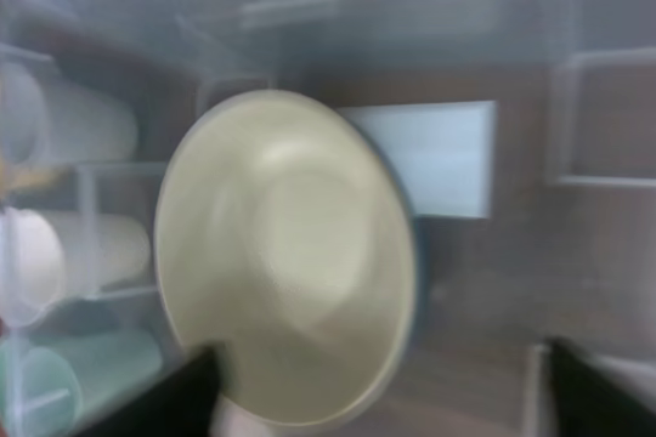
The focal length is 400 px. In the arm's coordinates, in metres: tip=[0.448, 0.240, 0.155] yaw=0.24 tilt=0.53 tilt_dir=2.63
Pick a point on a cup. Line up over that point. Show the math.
Cup: pixel (64, 126)
Where the gripper would land: (480, 256)
Error right in the picture ≈ -0.305 m
Error up in the picture ≈ 0.088 m
Picture right, in the arm's axes = (cos(yaw), sin(yaw)) = (cos(0.24), sin(0.24)) = (0.971, 0.238)
Picture up, in the arm's axes = (-sin(yaw), cos(yaw)) = (-0.238, 0.971)
Move = error right * picture right + error up * picture up = -0.305 * (0.971, 0.238) + 0.088 * (-0.238, 0.971) = (-0.317, 0.013) m
Target = tip + move = (0.448, 0.240) + (-0.317, 0.013) = (0.131, 0.253) m
Distance to move = sqrt((-0.317)^2 + 0.013^2) = 0.317 m
Lined up before the move (within 0.02 m)? 0.317 >= 0.02, so no
